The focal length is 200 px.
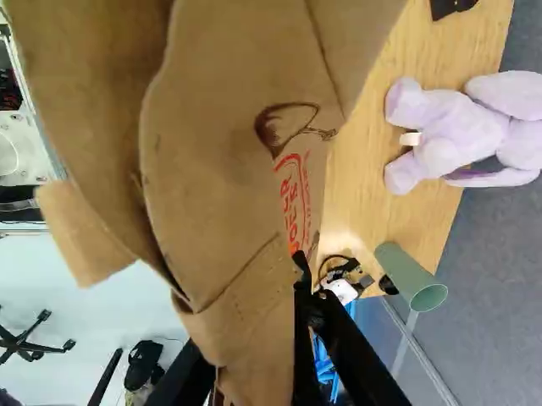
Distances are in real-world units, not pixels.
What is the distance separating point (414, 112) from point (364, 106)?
0.296ft

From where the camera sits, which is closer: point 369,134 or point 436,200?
point 369,134

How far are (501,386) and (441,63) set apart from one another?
0.84 metres

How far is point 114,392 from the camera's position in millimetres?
1914

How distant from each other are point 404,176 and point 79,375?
3004mm

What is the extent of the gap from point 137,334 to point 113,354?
33.8cm

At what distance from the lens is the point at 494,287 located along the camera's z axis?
0.52 meters

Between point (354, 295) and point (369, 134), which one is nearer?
point (369, 134)

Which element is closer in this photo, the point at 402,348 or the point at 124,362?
the point at 402,348

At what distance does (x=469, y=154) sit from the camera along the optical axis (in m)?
0.36

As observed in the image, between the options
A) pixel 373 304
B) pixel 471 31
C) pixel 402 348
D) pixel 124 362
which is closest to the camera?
pixel 471 31

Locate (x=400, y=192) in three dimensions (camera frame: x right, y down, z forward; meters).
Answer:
(0.271, -0.042, 0.453)

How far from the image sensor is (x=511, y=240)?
0.46 m

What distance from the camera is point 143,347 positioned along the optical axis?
166.9 centimetres

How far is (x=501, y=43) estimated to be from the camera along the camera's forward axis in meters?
0.38

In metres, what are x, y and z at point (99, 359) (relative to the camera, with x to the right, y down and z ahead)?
(-1.588, 1.315, 1.725)

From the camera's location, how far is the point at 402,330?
3.124 feet

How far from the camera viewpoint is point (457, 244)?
0.60 meters

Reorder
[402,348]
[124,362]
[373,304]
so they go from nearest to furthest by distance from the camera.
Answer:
[402,348] → [373,304] → [124,362]

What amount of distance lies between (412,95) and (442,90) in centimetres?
5.3

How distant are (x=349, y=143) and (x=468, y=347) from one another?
75.0 cm

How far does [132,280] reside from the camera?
54.81 inches

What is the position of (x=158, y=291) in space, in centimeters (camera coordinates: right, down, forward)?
(-87.7, 58.4, 146.3)
